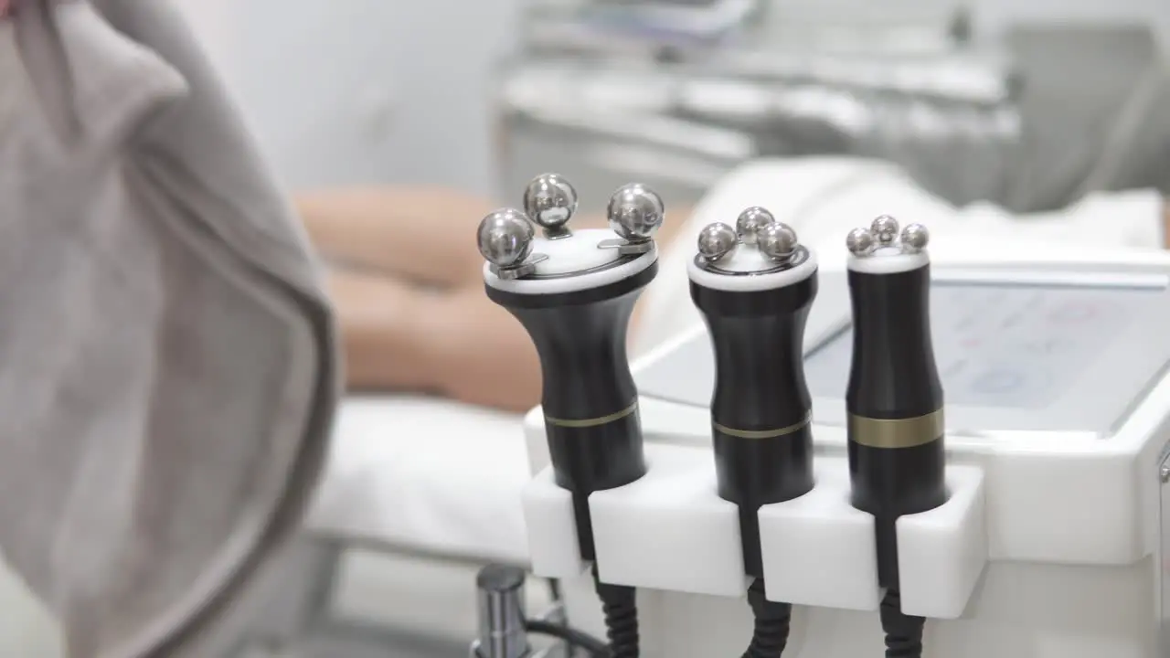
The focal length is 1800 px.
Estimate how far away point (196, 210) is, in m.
1.372
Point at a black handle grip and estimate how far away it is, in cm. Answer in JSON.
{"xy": [893, 407], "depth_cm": 85.3}
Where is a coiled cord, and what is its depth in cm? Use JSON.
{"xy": [768, 624], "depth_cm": 92.4}
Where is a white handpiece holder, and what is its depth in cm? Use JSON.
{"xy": [793, 536], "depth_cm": 88.4}
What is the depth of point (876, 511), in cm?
87.2
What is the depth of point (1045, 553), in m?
0.892
